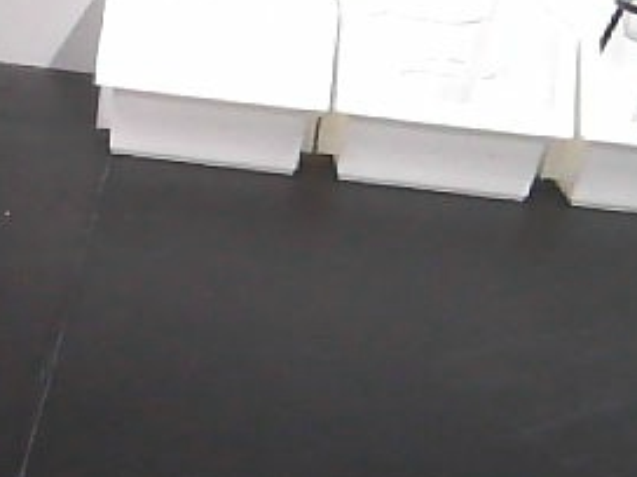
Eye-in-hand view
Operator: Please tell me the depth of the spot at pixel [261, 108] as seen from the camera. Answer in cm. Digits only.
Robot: 76.9
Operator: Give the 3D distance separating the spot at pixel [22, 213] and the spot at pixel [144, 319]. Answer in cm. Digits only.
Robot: 14.1
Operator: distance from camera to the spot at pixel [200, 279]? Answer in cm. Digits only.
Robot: 61.3
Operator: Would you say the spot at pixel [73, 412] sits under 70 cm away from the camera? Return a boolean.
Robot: True
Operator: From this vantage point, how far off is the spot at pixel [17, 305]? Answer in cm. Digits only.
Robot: 55.1
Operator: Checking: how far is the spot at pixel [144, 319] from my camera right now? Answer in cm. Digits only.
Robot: 56.0
